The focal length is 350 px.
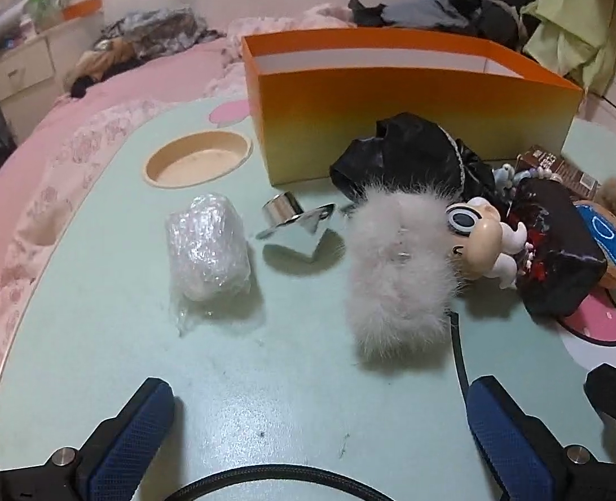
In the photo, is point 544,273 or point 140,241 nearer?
point 544,273

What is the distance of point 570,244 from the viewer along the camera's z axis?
0.104m

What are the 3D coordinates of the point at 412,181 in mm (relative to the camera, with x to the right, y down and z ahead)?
(46, -31, 147)

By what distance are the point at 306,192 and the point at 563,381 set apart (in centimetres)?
15.7

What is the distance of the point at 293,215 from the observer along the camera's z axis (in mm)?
141

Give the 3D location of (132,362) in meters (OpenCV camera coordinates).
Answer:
(-0.069, 0.042, 0.119)

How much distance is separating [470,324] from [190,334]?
0.361 ft

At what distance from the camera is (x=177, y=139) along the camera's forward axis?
25.2 centimetres

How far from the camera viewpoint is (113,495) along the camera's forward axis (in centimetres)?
5.8

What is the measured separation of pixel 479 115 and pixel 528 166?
43 millimetres

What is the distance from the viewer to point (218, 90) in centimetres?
68.4

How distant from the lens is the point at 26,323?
133mm

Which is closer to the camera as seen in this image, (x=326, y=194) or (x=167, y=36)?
(x=326, y=194)

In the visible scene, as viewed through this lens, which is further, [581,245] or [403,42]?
[403,42]

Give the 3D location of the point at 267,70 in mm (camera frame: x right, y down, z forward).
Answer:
(-35, -151, 262)

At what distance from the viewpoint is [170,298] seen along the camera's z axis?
141mm

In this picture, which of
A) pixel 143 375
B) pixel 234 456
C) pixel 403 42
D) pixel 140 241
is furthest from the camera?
pixel 403 42

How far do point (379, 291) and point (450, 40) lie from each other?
280 millimetres

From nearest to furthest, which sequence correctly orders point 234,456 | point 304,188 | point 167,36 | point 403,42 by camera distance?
point 234,456, point 304,188, point 403,42, point 167,36

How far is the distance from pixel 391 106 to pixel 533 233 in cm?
10.2

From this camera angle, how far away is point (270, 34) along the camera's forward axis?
243mm

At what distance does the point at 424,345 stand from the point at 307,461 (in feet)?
0.194

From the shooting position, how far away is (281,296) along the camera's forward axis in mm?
139
